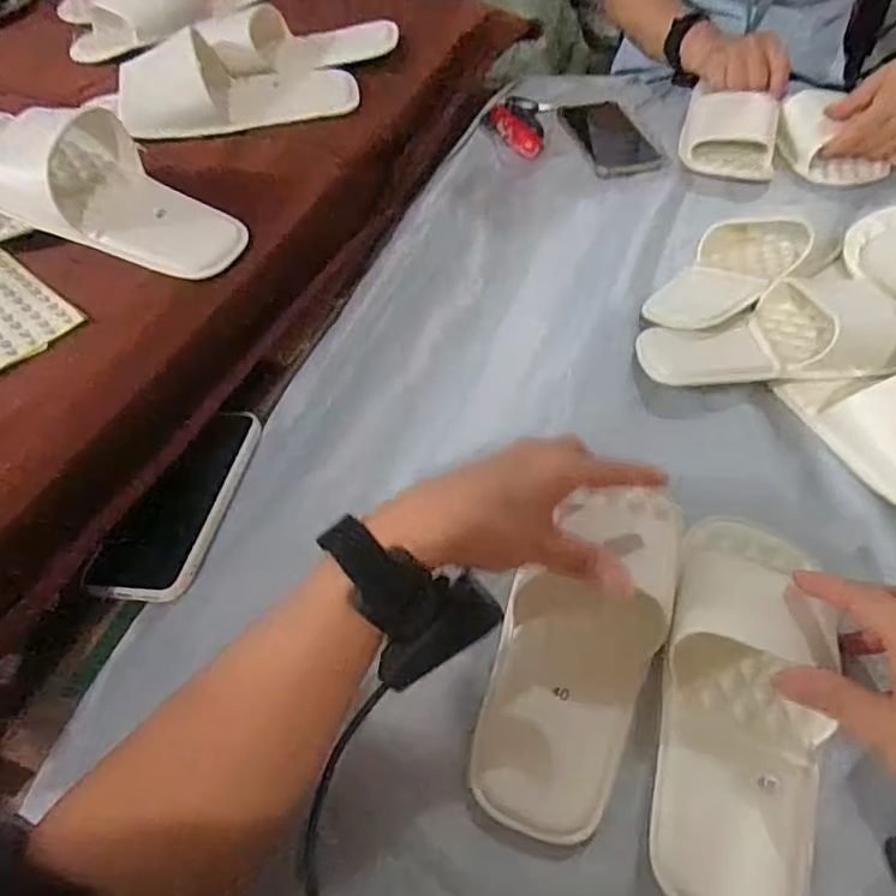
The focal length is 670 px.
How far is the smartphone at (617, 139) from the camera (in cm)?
78.6
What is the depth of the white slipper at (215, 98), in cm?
64.5
